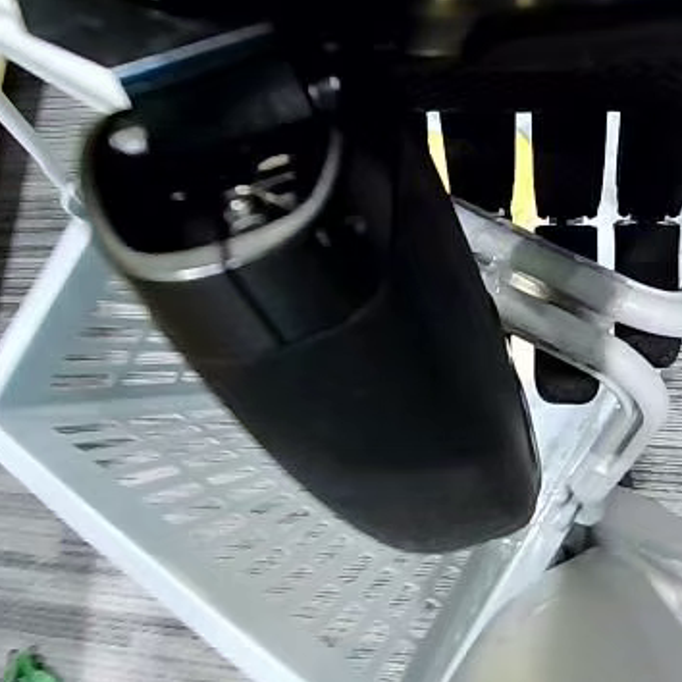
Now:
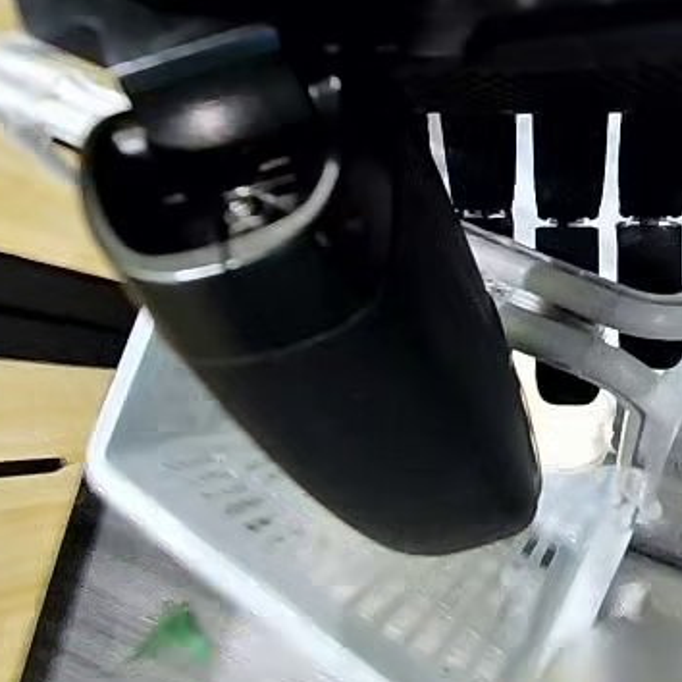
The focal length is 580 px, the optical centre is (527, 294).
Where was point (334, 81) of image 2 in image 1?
on the gripper
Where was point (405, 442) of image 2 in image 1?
on the gripper
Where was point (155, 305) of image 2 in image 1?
on the gripper
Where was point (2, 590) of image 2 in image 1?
out of view
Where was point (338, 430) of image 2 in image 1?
on the gripper
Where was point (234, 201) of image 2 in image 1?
on the gripper
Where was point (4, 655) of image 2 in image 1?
out of view
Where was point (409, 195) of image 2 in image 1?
on the gripper
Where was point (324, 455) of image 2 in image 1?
on the gripper
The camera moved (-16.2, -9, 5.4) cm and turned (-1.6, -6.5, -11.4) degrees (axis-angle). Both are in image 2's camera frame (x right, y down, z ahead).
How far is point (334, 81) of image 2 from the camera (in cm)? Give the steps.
Same point in image 1: it moves with the camera, so can't triangulate
Depth ≈ 5.5 cm
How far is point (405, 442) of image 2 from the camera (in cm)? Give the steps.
Same point in image 1: it moves with the camera, so can't triangulate
Depth ≈ 7.3 cm
